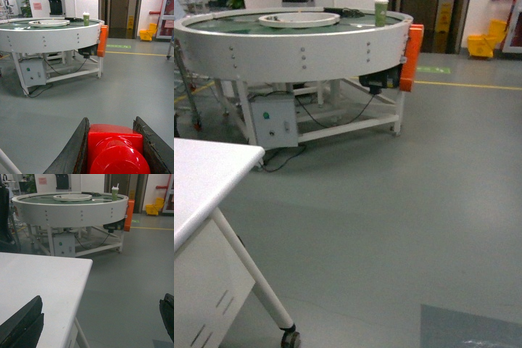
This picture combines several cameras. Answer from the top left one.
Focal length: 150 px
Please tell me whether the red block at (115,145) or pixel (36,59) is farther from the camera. Farther: pixel (36,59)
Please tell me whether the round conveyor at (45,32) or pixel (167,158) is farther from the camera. Farther: the round conveyor at (45,32)
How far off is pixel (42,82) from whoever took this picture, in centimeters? Roughly 192.4 centimeters.
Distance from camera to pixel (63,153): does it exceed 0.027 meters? yes
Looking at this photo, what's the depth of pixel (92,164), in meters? Around 0.071 meters.
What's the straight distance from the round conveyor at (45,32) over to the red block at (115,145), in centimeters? That's roughly 169.7 centimeters.
